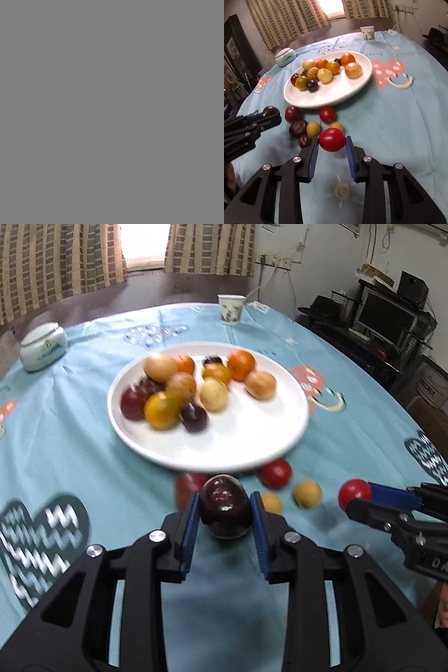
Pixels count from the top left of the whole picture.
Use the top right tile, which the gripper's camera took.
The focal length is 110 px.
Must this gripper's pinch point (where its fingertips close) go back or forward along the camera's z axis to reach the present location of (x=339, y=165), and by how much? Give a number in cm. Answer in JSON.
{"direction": "forward", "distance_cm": 2.2}

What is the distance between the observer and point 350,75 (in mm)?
253

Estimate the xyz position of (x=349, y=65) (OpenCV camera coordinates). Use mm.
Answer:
(34, -118, 250)

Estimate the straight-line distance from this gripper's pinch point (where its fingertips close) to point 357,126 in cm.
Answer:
7.2

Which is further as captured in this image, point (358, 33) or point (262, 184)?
point (358, 33)

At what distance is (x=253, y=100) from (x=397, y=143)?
1.759ft

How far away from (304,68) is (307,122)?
177 millimetres

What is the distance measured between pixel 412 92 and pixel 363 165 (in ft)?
0.685

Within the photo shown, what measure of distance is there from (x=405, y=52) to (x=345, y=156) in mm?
397

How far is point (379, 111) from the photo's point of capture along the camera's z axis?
0.629 ft

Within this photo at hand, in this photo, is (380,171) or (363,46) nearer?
(380,171)

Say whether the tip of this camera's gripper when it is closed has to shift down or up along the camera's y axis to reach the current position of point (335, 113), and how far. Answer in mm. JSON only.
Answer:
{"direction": "up", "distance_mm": 34}

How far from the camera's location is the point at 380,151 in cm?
14.6

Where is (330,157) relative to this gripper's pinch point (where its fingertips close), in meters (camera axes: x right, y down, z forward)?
(-0.006, 0.038, 0.035)

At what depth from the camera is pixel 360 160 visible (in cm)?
8.0

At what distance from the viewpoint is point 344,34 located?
94.5 centimetres

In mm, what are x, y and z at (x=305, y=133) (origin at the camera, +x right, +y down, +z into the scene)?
(-58, 41, 196)

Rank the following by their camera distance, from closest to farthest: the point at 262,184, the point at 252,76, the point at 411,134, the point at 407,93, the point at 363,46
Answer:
1. the point at 262,184
2. the point at 411,134
3. the point at 407,93
4. the point at 363,46
5. the point at 252,76

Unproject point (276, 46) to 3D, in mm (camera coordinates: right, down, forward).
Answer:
(-741, -839, 992)

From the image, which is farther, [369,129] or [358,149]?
[369,129]

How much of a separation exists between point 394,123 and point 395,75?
14.5cm

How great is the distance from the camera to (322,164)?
15.9cm

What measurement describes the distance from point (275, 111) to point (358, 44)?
474 mm

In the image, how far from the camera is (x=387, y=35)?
449 mm

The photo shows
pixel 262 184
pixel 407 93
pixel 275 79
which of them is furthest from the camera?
pixel 275 79

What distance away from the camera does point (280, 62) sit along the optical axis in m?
0.524

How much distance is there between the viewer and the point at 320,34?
976 mm
